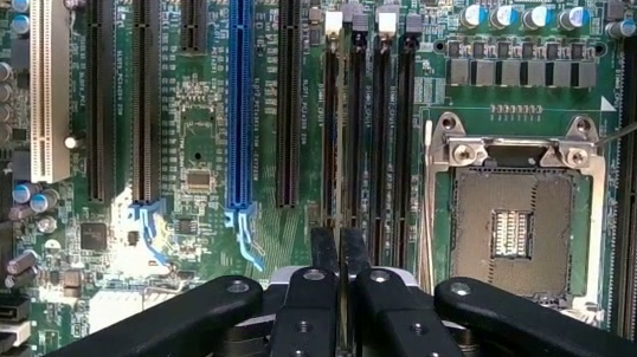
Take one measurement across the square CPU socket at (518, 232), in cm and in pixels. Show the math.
Actual span ≈ 5.0 cm
Endpoints: (453, 230), (570, 234)
Span in pixels = √((570 − 453)² + (234 − 230)²) = 117 px
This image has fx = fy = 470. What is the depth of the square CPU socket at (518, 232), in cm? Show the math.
Distance = focal length × actual span / span in pixels = 470 × 5.0 / 117 = 20.1 cm
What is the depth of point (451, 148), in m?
0.192
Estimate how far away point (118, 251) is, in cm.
20.6
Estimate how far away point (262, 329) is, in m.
0.099
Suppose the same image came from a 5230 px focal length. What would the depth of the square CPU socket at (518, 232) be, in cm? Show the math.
Distance = focal length × actual span / span in pixels = 5230 × 5.0 / 117 = 223.5 cm
